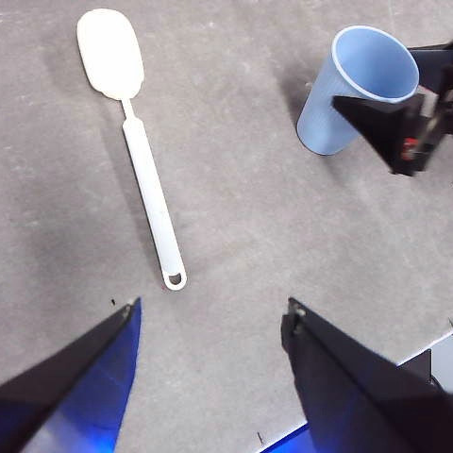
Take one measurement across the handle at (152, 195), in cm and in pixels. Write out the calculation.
Physical size ≈ 16.8 cm
Edge pixels: (131, 116), (178, 288)
Size in the image = √((178 − 131)² + (288 − 116)²) = 178 px
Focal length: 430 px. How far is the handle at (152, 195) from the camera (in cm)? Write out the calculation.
Depth = focal length × physical size ÷ size in the image = 430 × 16.8 ÷ 178 = 40.6 cm
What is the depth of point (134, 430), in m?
0.323
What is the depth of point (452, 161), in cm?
50.3
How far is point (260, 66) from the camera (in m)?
0.498
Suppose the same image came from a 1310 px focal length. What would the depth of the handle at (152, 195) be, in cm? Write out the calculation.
Depth = focal length × physical size ÷ size in the image = 1310 × 16.8 ÷ 178 = 123.6 cm
